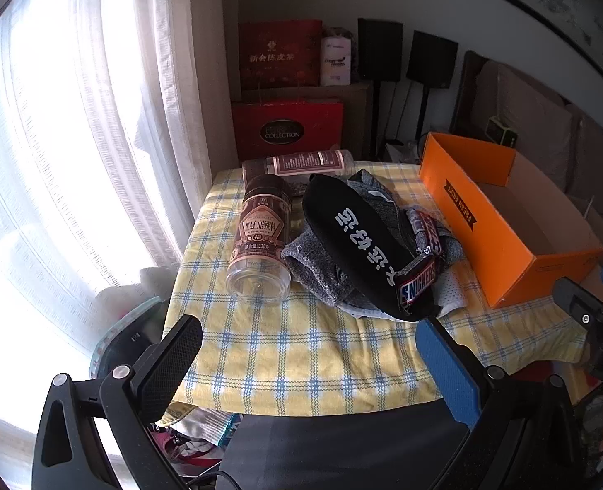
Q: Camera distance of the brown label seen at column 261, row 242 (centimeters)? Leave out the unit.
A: 24.3
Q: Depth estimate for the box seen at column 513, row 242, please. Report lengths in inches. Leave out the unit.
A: 7.8
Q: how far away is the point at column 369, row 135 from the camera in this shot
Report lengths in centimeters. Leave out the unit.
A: 96.5
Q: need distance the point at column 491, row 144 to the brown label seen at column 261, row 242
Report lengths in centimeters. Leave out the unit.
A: 47.9
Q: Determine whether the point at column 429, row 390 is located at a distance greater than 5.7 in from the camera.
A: Yep
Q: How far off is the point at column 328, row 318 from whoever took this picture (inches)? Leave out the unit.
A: 9.7
